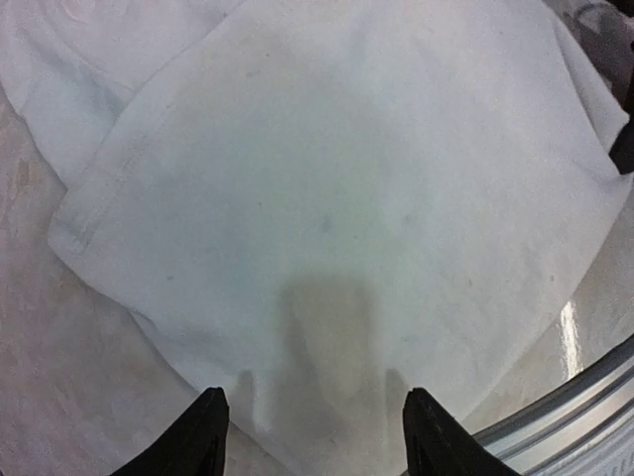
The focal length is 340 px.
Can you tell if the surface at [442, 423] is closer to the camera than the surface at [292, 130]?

yes

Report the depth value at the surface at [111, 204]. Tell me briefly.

About 149 mm.

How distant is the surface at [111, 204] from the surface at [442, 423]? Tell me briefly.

It comes to 167 mm.

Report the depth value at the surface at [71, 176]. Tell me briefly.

The depth is 156 mm.

